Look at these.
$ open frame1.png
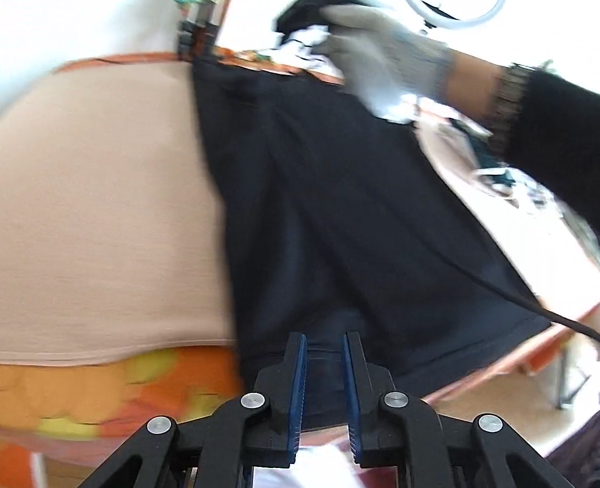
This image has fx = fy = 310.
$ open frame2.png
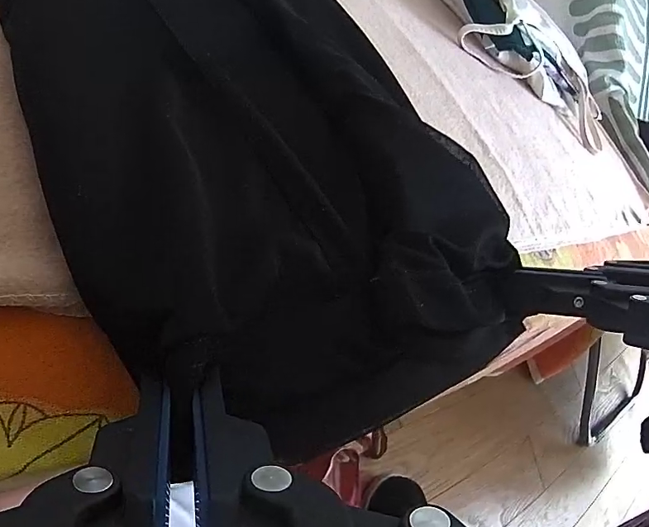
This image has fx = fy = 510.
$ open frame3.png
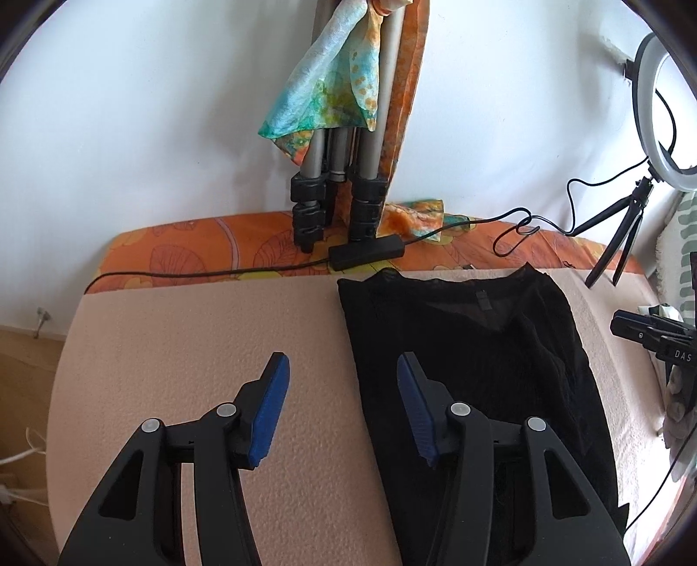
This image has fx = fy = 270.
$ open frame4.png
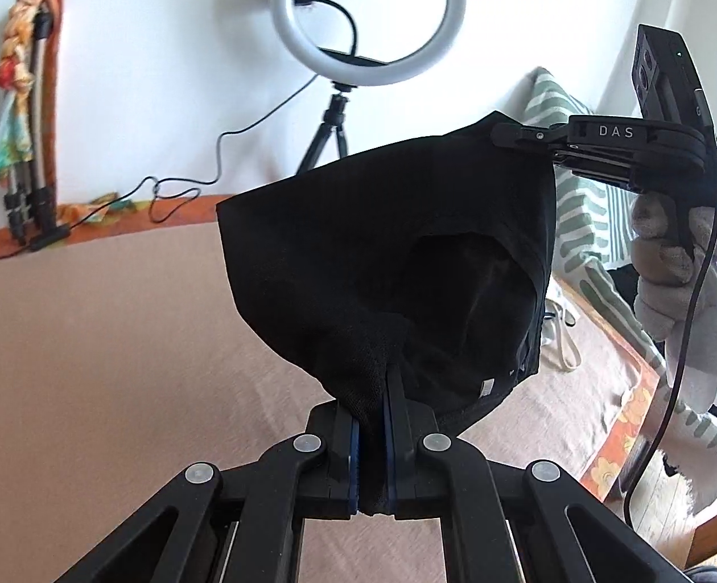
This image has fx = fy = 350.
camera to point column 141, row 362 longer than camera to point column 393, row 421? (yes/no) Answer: Yes.
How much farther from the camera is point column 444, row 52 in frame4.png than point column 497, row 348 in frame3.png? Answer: 189 mm.
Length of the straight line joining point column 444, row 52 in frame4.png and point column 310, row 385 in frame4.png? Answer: ~431 mm.
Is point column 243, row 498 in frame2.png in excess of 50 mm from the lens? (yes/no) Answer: Yes.
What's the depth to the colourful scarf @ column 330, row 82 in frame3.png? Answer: ~123 mm.
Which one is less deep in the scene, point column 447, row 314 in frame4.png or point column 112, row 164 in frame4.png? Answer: Point column 447, row 314 in frame4.png.
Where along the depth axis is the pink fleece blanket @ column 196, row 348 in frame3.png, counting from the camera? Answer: ~175 mm.
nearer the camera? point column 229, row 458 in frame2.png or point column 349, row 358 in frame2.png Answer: Point column 229, row 458 in frame2.png.
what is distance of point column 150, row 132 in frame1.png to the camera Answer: ~274 mm.
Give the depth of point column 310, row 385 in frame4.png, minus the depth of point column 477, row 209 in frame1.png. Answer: -84 mm.
